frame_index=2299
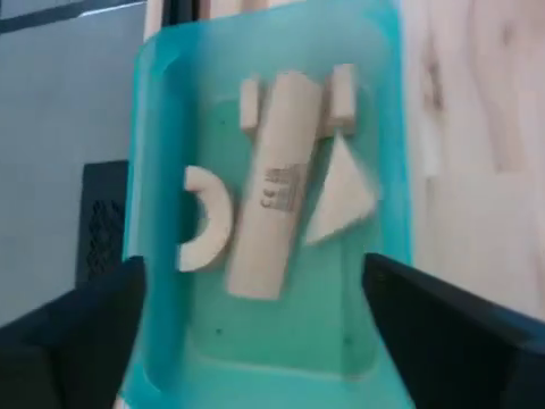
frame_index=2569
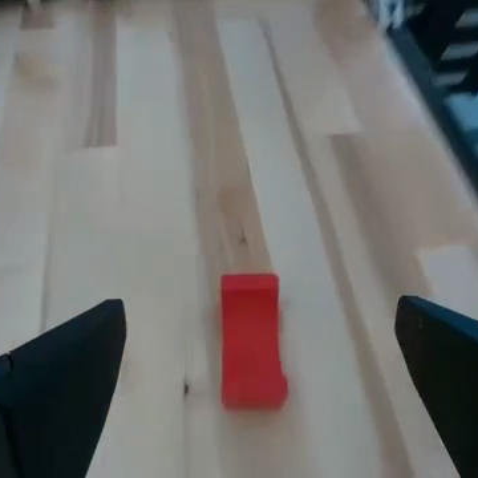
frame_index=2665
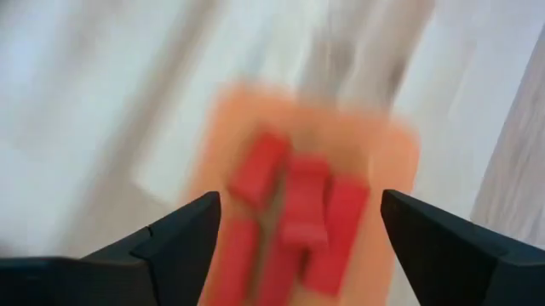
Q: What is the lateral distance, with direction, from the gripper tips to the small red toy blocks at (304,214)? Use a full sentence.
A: The lateral offset of the small red toy blocks at (304,214) from the gripper fingertips is 1.0 centimetres to the right.
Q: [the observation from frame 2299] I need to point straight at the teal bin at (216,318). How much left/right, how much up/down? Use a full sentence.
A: Lining up the fingers on the teal bin at (216,318) means moving them 1.2 centimetres to the left and 8.0 centimetres down.
